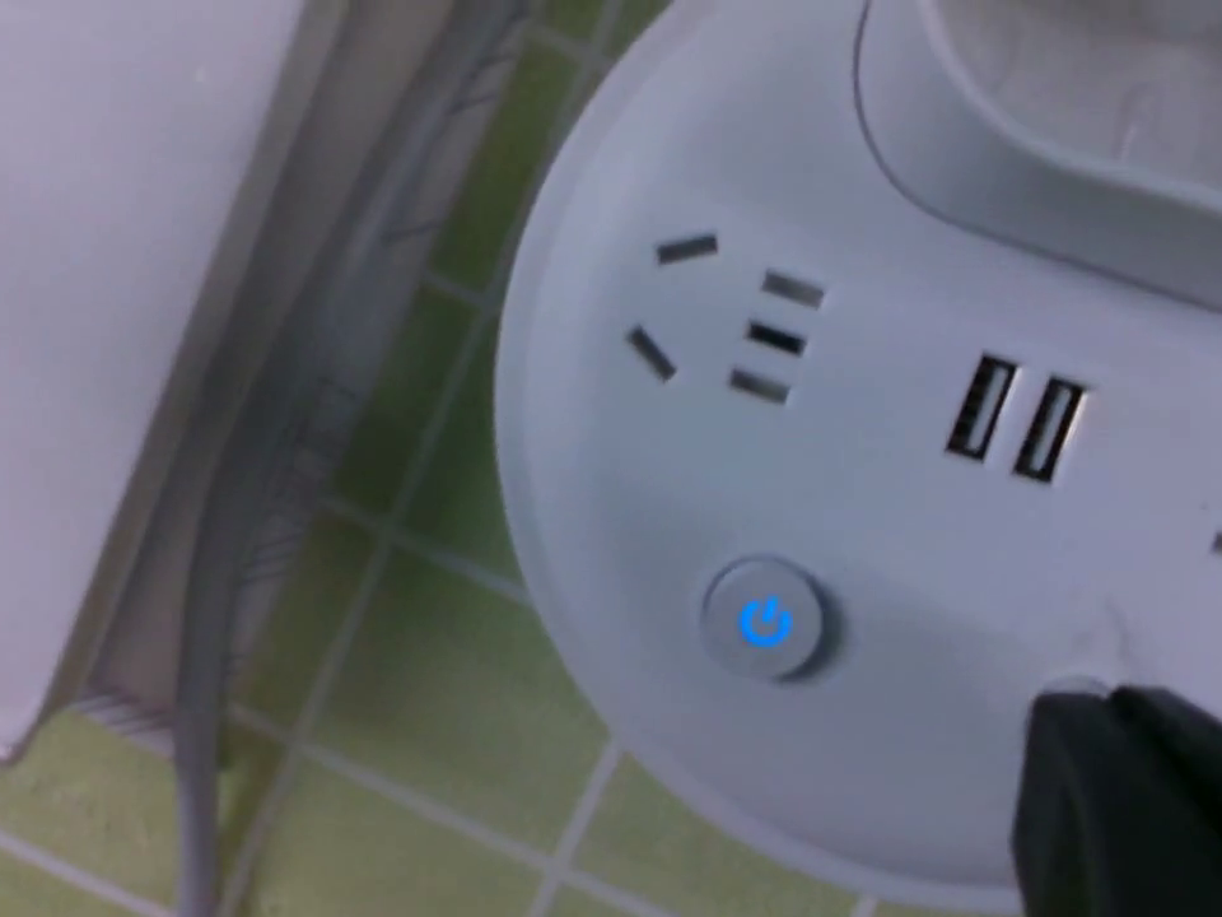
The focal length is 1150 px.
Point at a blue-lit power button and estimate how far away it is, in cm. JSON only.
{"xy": [765, 613], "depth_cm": 15.5}
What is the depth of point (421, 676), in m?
0.186
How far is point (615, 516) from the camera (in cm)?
15.6
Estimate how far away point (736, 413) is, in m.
0.152
